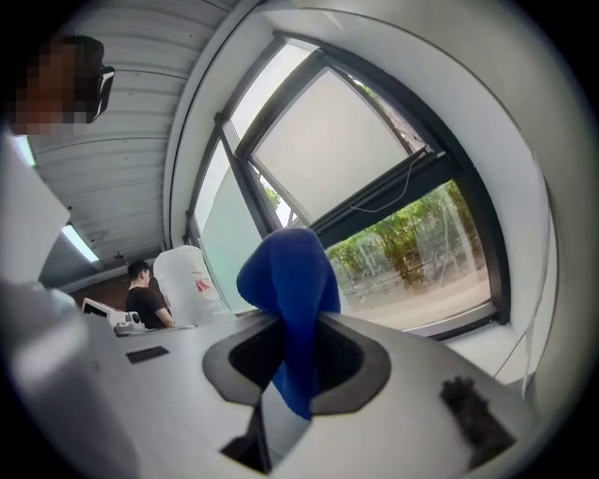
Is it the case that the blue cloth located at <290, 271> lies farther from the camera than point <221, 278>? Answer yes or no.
no
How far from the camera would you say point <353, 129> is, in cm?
approximately 62.5 centimetres
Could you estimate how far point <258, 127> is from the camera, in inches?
approximately 29.8 inches
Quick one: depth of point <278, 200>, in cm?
approximately 101.9 centimetres
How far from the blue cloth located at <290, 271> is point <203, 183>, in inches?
approximately 83.6 inches
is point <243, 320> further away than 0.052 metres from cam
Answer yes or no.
yes
